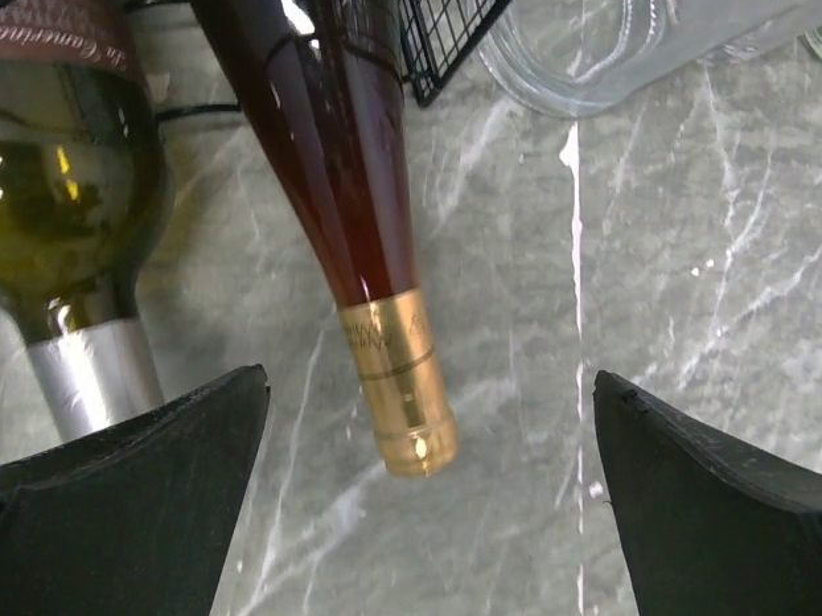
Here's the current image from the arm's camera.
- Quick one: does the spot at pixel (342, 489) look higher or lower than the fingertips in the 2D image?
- lower
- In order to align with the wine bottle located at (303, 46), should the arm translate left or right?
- left
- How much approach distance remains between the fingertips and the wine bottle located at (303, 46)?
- approx. 88 mm
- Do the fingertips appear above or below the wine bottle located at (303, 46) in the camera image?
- below
